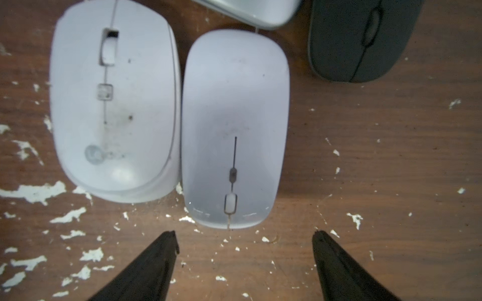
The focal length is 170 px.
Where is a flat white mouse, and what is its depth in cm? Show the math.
Location: (234, 125)
Endpoints: (181, 126), (286, 132)
Size in pixels = sqrt((286 - 181)**2 + (132 - 126)**2) = 105 px
True size ~ 5.7 cm
Depth = focal length * true size / size in pixels = 170 * 5.7 / 105 = 9.2 cm
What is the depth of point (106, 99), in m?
0.077
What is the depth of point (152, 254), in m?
0.082
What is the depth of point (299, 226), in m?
0.132
